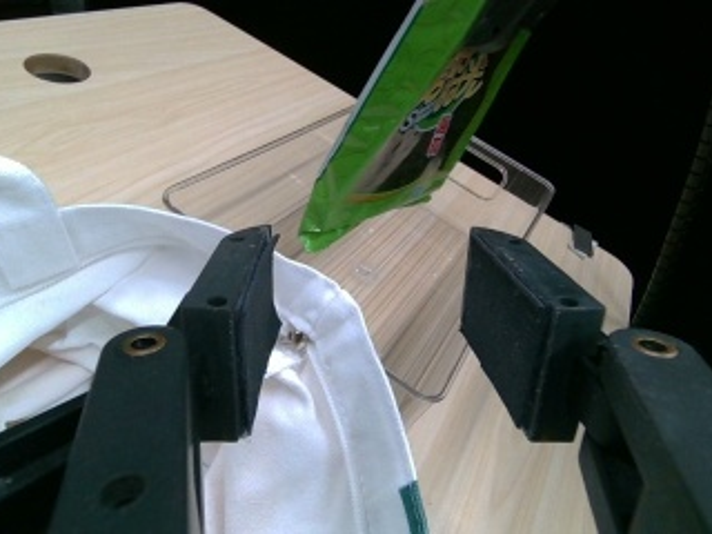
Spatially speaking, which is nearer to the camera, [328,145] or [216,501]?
[216,501]

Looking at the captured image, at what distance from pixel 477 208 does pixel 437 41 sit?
33.0cm

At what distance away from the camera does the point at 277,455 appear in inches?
7.16

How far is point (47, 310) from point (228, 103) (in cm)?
32.1

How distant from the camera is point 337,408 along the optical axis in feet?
0.590

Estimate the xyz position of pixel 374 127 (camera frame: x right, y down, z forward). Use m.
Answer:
(0.007, -0.050, 0.172)

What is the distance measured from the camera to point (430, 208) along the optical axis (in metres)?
0.442

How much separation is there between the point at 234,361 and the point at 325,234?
12.4 centimetres

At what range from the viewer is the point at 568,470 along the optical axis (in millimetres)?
294

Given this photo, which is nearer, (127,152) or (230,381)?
(230,381)

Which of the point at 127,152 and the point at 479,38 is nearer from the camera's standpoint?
the point at 479,38

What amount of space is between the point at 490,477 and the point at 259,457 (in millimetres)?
151

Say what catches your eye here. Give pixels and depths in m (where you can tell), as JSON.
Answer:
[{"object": "bag", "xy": [90, 290], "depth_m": 0.184}, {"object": "tray", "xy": [521, 167]}, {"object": "packet", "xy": [412, 110]}]

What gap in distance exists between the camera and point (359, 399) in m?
0.172

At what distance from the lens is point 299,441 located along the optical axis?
7.16 inches

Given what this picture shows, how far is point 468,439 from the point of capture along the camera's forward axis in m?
0.284

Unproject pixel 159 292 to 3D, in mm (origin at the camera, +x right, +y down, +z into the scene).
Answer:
(-81, 10, 195)

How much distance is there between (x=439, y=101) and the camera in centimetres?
20.1
